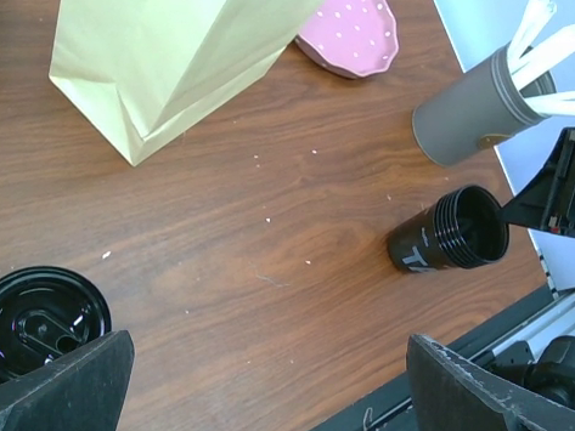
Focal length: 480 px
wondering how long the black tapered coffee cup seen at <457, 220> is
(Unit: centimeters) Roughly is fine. 13 cm
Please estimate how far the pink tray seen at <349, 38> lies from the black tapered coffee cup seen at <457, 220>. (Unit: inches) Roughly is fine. 12 in
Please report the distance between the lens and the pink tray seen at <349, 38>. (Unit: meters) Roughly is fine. 0.64 m
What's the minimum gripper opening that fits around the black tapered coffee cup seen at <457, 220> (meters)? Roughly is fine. 0.08 m
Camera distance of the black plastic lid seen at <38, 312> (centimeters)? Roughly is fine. 34 cm
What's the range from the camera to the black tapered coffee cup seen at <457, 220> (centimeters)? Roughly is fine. 51 cm
